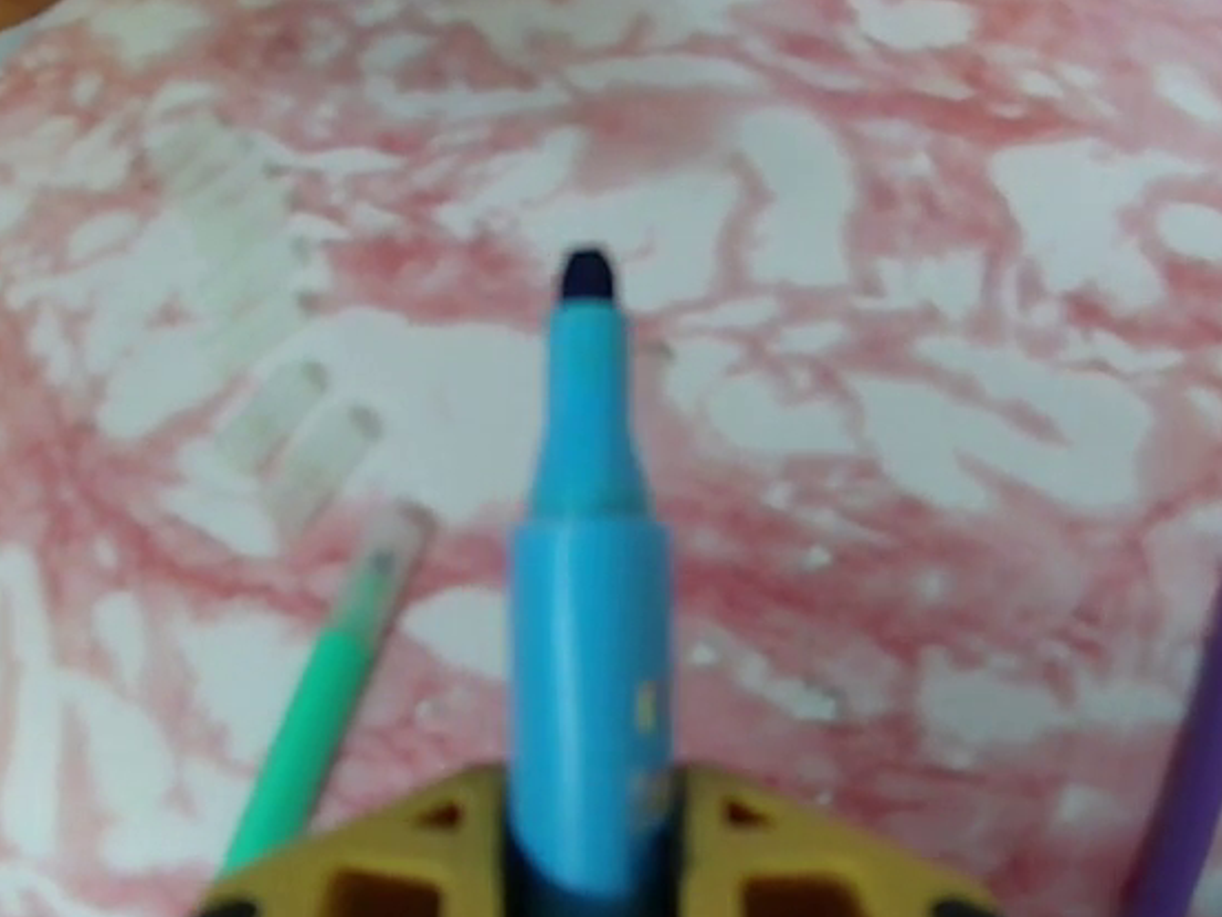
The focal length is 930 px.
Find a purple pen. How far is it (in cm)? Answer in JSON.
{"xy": [1156, 904], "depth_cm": 14.6}
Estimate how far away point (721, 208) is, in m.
0.28
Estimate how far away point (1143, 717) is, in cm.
18.0
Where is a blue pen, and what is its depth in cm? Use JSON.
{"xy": [591, 750], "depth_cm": 7.1}
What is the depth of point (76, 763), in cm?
21.6
